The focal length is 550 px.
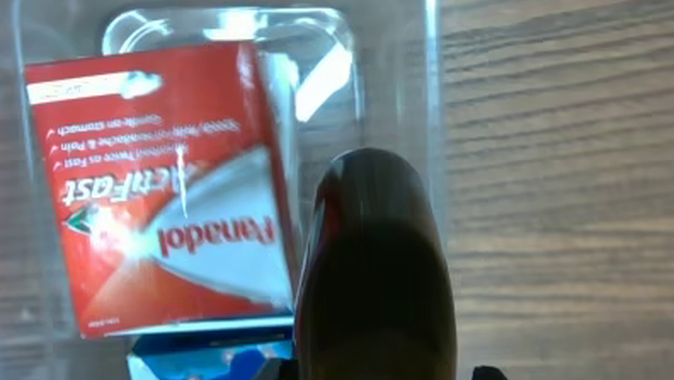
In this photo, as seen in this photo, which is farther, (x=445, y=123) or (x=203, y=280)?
(x=445, y=123)

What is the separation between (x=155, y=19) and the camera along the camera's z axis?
0.801ft

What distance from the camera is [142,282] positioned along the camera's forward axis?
0.185 m

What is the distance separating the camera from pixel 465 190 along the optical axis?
26.4 centimetres

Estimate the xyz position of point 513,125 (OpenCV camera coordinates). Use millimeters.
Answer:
(85, -31, 261)

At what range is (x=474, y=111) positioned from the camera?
25.9cm

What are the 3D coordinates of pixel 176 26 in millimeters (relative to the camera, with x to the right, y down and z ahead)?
(-69, -70, 245)

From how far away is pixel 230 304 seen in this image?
0.613 ft

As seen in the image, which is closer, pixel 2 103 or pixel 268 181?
pixel 268 181

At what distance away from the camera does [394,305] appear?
0.326 ft

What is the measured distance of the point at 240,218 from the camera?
183 mm

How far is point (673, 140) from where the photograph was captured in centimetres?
26.7

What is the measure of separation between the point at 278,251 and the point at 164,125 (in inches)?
2.12

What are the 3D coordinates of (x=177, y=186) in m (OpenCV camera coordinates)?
(-0.050, -0.001, 0.182)

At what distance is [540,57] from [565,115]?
0.031 metres

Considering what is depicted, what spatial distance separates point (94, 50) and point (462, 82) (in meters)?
0.163

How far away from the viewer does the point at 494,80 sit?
25.7cm

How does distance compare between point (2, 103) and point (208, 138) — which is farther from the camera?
point (2, 103)

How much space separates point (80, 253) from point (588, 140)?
0.740 ft

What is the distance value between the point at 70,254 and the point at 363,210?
10.9 centimetres

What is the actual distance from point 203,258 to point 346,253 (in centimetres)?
8.6
